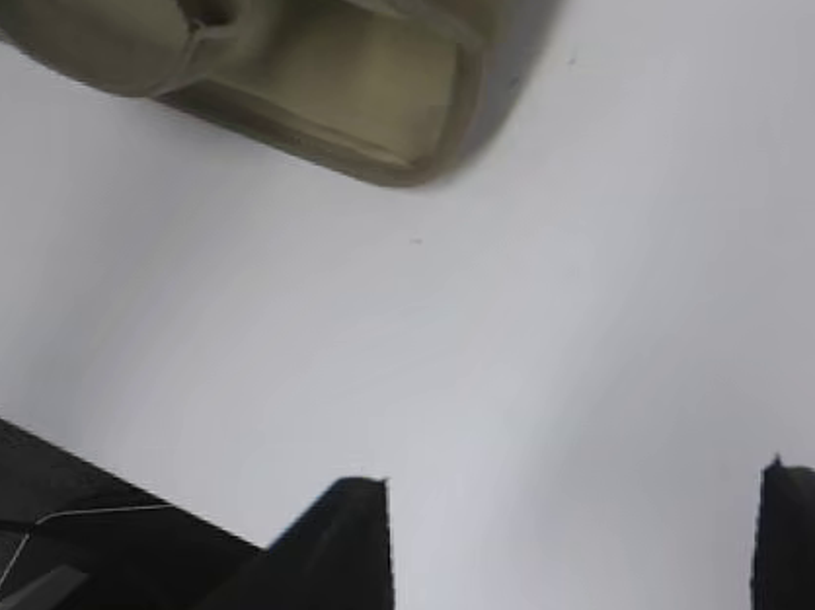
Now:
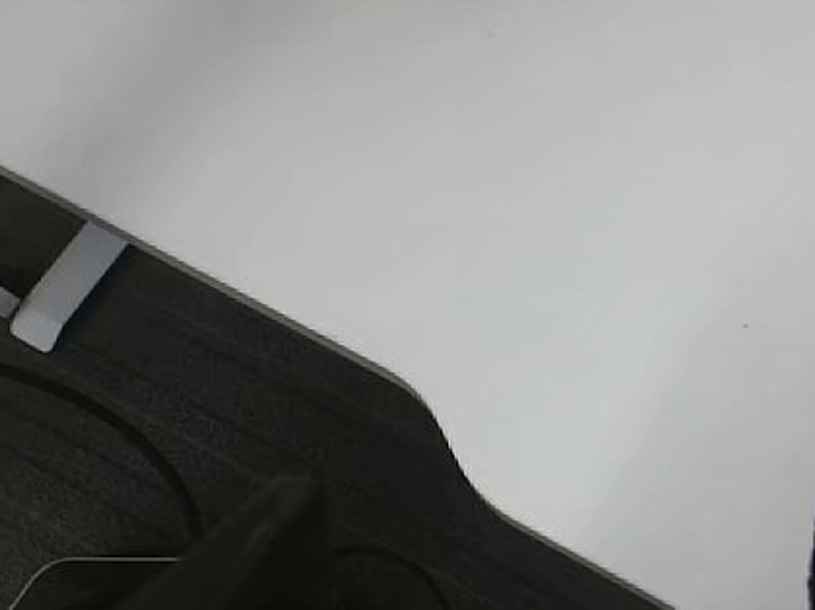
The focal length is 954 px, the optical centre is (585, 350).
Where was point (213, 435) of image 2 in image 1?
hidden
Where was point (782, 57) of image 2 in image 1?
[699, 250]
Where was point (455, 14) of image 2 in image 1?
[393, 215]
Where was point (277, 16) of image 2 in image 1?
[227, 224]
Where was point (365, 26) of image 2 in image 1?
[310, 231]
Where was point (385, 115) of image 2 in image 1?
[337, 325]
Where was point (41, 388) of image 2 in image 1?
hidden
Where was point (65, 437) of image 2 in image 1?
hidden
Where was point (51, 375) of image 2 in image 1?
hidden
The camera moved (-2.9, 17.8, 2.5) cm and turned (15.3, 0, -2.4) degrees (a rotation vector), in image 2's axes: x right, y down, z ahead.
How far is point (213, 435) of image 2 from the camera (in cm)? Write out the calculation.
Match in image 1: hidden, so can't triangulate
Depth: about 97.3 cm
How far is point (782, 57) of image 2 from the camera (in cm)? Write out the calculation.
Match in image 1: (699, 250)
Lens distortion: small
Corrected for the turn = (699, 250) rotated by (-15.3, 0, 2.4) degrees = (699, 511)
Shift in y = 511 - 57 = 454 px
Pixels from centre = 511 - 350 = 161 px
Depth = (focal length * move down - pixels from centre * move ahead) / shift = (954 * 17.8 - 161 * 2.5) / 454 = (16981.2 - 402.5) / 454 = 16578.7 / 454 = 36.5 cm
